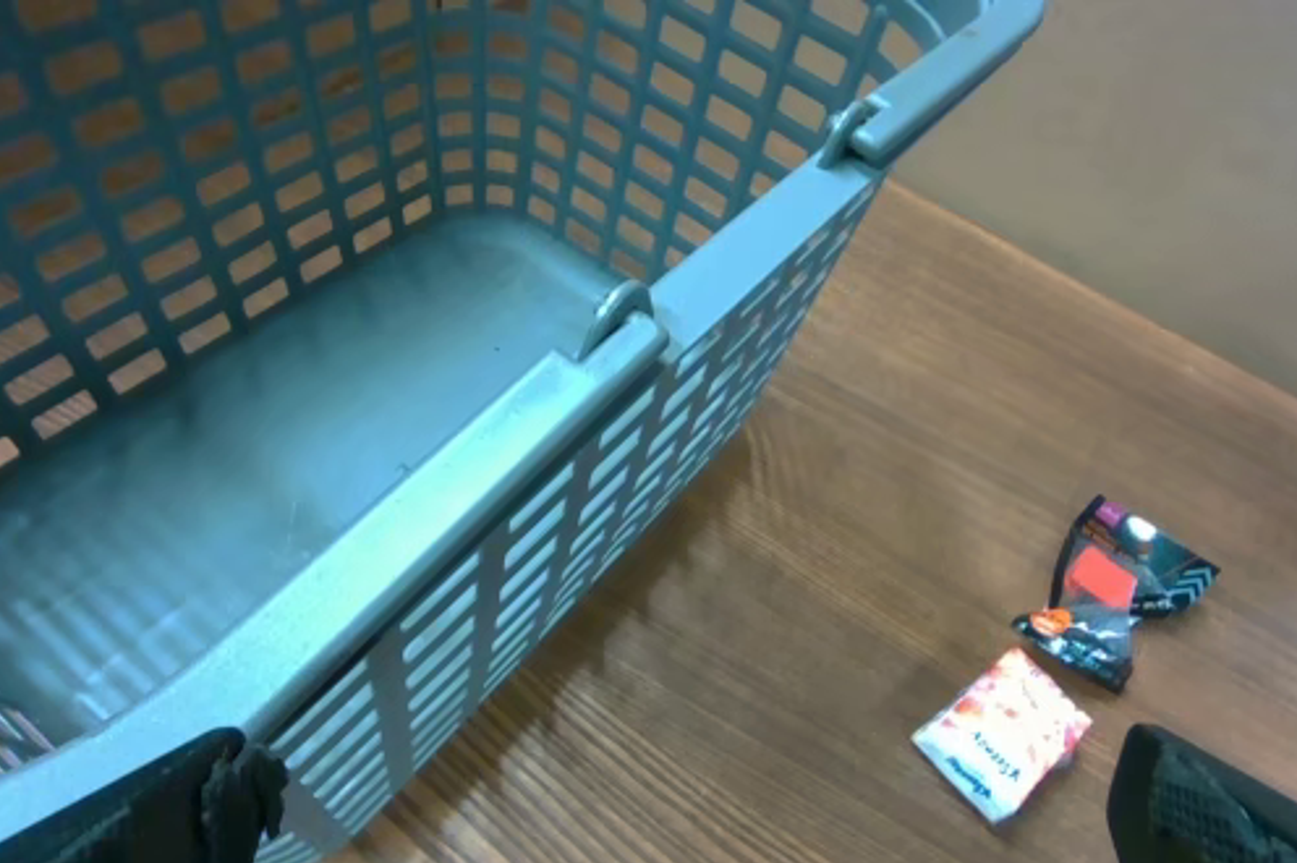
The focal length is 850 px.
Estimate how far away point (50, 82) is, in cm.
31.3
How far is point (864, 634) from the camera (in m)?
0.454
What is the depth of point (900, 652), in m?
0.452
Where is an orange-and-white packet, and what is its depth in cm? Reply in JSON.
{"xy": [1010, 728], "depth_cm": 40.4}
